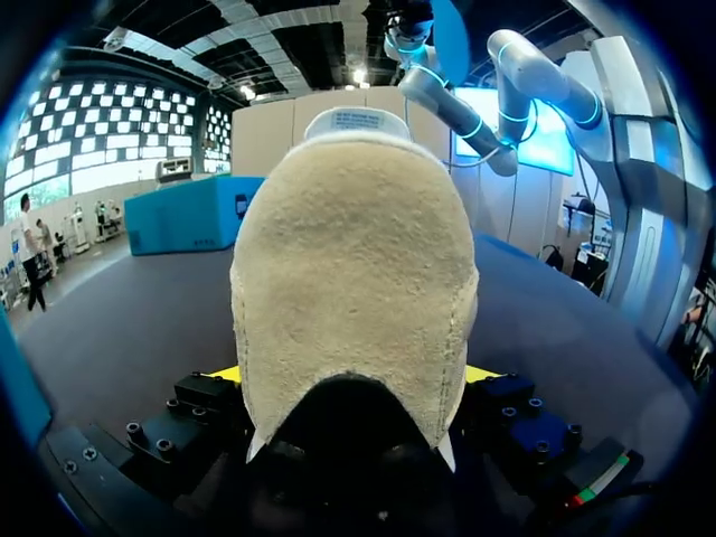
Q: Is the distance from the camera to the shoe at (352, 245) smaller than the distance from the camera to point (385, 95)?
A: Yes.
Q: closest to cam between point (216, 158) and point (305, 378)?
A: Point (305, 378).
Q: How much distance separates the camera from point (359, 76)? I need it in centimetres.
A: 413.6cm.
